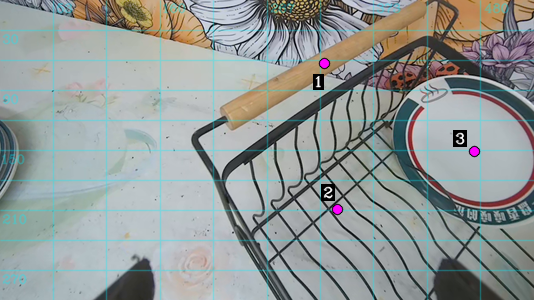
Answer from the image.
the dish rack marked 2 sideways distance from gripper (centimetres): right: 5.7
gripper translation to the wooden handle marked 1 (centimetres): right: 2.7, up: 1.2 and forward: 17.5
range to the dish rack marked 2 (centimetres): 37.3
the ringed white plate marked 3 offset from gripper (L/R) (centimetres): right: 21.5
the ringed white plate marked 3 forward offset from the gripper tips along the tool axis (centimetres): 21.8
